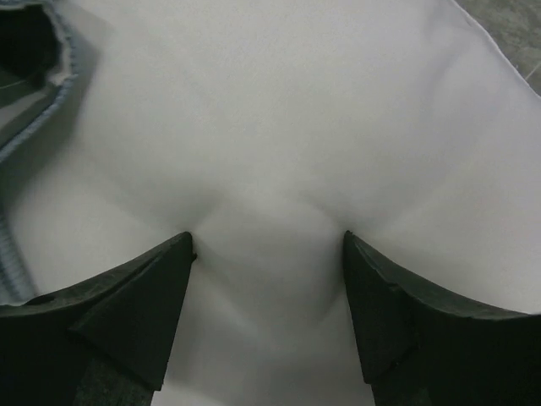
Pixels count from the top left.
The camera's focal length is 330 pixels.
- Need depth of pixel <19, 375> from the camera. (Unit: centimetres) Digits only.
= 5.7
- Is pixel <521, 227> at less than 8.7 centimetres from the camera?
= no
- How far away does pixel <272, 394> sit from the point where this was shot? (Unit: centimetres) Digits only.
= 15.8
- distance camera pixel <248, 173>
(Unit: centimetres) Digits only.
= 14.9
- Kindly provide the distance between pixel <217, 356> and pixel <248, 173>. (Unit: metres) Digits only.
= 0.087
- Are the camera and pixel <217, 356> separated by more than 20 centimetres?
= no
